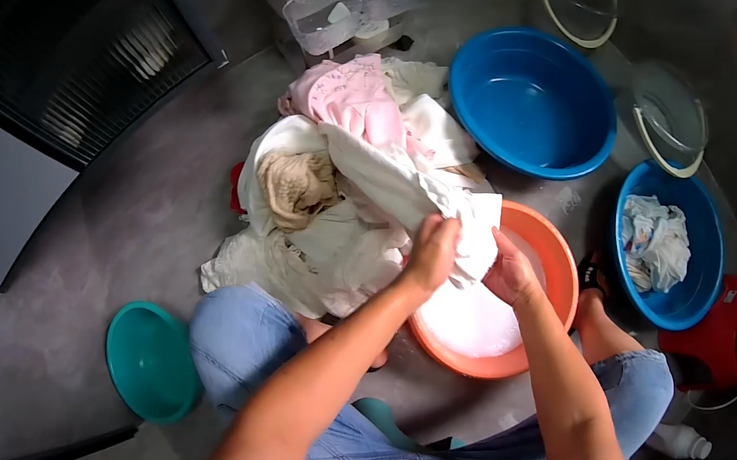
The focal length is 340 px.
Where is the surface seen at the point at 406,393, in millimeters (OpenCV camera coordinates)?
(84, 394, 755)

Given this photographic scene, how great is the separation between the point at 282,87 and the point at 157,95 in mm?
550

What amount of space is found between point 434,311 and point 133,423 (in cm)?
98.4

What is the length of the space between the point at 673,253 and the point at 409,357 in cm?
75.4

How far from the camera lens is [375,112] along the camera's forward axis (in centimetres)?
70.1

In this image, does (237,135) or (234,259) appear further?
(237,135)

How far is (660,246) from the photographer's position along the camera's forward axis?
0.655 metres

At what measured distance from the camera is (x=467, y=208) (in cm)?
38.6

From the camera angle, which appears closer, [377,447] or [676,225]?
[377,447]

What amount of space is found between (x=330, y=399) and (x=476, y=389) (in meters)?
0.566

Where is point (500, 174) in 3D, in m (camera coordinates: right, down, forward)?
(0.345, -0.146, 0.845)

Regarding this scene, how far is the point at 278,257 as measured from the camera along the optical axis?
2.397ft

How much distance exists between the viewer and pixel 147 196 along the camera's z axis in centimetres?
91.4

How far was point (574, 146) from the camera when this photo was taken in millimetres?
836

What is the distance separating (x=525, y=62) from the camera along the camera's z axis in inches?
30.85

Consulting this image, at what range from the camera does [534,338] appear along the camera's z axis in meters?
0.400

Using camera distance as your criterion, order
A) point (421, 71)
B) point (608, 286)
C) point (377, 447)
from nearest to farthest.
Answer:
1. point (377, 447)
2. point (608, 286)
3. point (421, 71)

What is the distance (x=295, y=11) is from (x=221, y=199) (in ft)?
1.722

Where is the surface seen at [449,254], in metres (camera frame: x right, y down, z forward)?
(0.086, 0.026, 0.361)

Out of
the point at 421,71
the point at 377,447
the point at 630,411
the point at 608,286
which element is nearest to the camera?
the point at 630,411

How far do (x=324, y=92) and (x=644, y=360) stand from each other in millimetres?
796

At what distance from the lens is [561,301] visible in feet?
2.162

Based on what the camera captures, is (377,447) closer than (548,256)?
Yes
